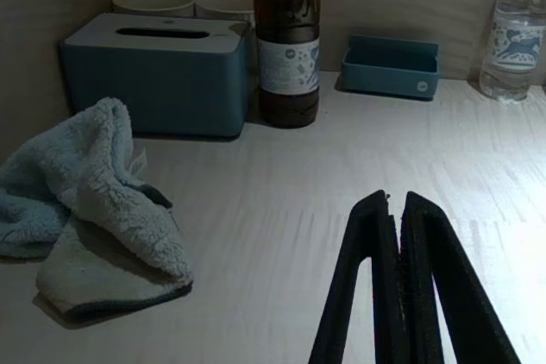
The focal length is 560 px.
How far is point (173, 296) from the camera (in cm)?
37.5
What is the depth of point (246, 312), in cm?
36.6
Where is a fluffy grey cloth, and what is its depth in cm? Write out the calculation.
Position in the image: (65, 185)
Opposite edges: (11, 256), (157, 190)
Apparent span = sqrt((157 - 11)^2 + (256 - 190)^2) = 160 px
True span ≈ 11.0 cm
Distance = focal length * true span / apparent span = 560 * 11.0 / 160 = 38.5 cm
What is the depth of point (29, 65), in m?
0.456
